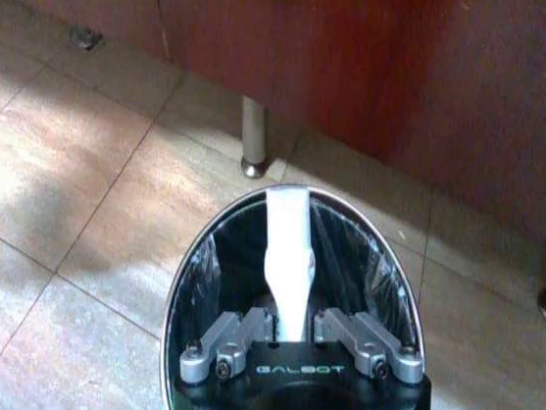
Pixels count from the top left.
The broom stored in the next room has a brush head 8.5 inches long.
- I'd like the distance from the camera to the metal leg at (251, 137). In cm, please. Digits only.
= 59.1
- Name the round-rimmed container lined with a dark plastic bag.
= A trash bin
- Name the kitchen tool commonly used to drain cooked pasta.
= A colander
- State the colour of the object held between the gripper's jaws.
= The object between the jaws is white.
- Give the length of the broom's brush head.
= 8.5 inches
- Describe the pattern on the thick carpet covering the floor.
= The floor isn't carpeted; it is covered with tiles.
